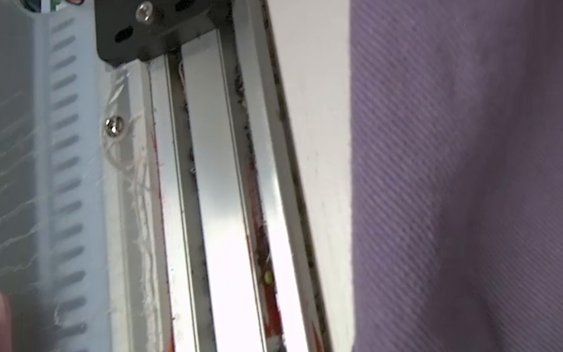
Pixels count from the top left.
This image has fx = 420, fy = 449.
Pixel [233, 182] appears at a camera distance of 7.5 inches.
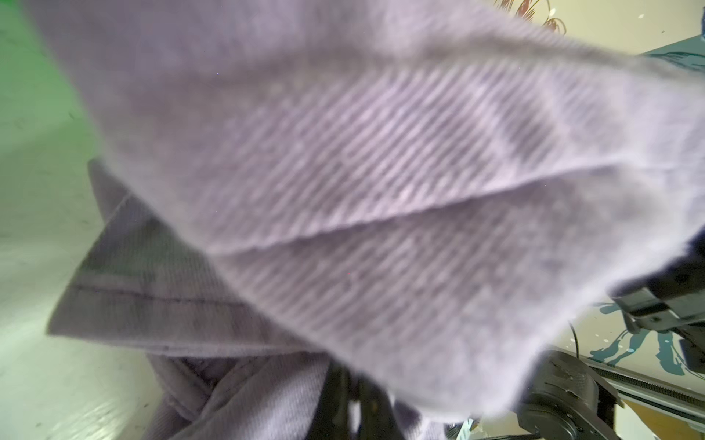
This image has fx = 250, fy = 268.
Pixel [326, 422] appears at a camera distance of 2.4 inches.
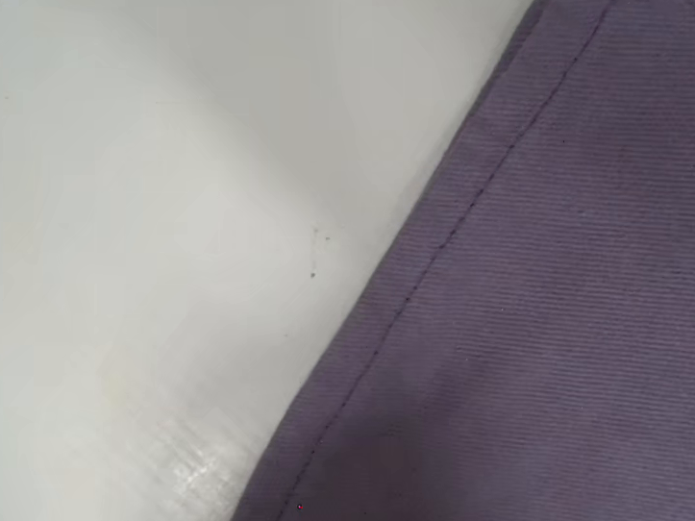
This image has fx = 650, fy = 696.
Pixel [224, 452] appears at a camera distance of 7.3 inches.
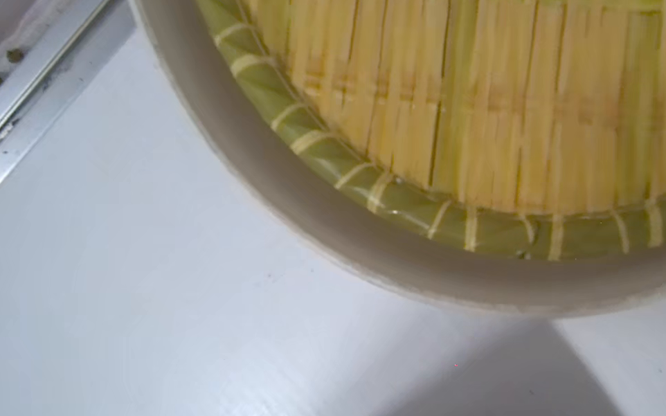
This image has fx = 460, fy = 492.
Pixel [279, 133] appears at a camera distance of 4.7 inches.
